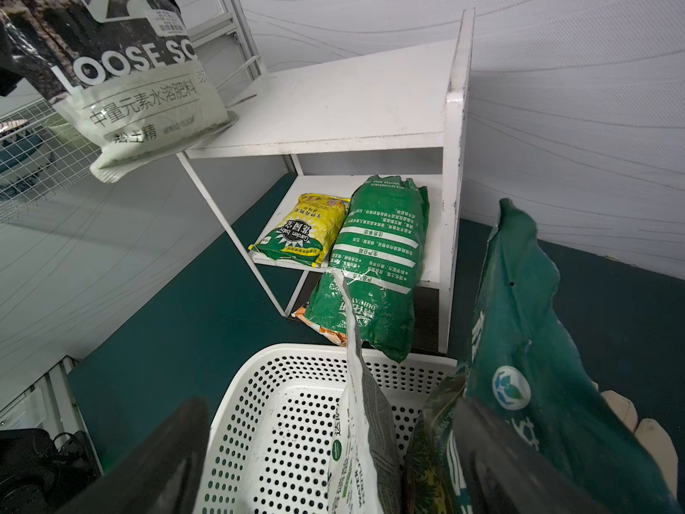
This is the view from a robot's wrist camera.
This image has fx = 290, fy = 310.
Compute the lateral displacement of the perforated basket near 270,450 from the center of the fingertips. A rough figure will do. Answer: left by 0.08 meters
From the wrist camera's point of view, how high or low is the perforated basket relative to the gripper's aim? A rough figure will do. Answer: down by 0.35 meters
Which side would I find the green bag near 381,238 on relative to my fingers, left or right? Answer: right
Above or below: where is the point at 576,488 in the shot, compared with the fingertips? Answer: below
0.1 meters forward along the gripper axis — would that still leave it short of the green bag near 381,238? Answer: yes
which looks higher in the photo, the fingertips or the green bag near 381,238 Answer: the green bag near 381,238
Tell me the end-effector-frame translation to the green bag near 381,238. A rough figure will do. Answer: right by 0.07 meters, down by 0.05 meters, forward by 0.25 meters
